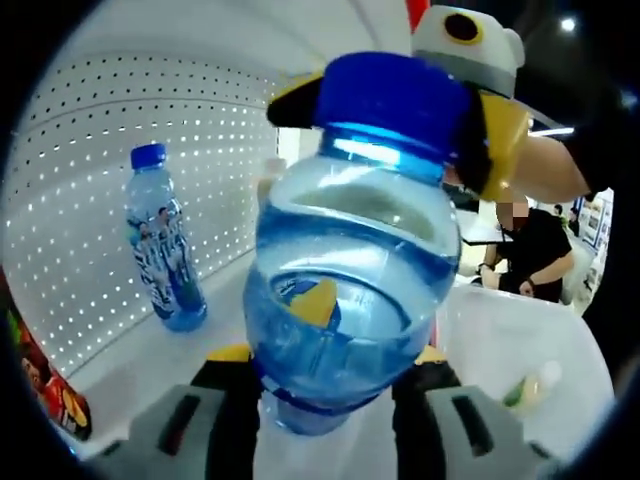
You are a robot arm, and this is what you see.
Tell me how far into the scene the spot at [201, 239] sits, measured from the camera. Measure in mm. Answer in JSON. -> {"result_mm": 306}
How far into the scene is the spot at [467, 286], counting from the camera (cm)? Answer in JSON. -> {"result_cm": 21.3}
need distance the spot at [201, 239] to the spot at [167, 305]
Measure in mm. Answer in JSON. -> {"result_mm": 157}
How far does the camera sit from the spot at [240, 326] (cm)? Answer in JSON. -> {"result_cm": 22.7}
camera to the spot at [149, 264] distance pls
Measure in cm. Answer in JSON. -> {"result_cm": 15.0}
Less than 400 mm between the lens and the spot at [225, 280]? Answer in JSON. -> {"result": true}
